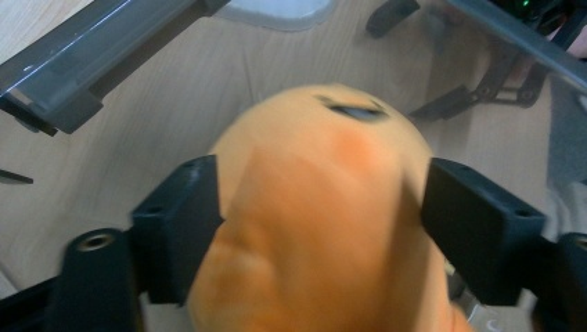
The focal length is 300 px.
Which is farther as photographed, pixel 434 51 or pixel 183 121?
pixel 434 51

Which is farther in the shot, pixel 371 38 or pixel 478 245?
pixel 371 38

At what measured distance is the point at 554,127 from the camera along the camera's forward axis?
0.774ft

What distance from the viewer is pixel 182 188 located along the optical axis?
78 mm

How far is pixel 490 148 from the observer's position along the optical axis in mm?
229

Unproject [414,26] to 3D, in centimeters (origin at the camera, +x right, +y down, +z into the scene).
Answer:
(10.5, -12.1, 25.8)

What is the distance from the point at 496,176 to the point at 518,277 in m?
0.185

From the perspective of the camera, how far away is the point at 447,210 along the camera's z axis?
0.290ft

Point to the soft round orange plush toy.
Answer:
[319, 222]

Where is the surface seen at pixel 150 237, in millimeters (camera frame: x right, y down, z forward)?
(-32, 16, 67)

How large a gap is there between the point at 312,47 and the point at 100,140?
0.177 meters

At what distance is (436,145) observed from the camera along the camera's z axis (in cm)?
22.7

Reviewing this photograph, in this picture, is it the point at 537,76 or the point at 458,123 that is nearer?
the point at 537,76

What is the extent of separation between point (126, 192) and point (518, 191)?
0.282 metres

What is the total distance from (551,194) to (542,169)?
0.019 meters

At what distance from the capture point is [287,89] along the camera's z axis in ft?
0.772

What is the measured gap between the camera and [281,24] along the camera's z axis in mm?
246

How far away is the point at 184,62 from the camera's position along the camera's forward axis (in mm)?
238
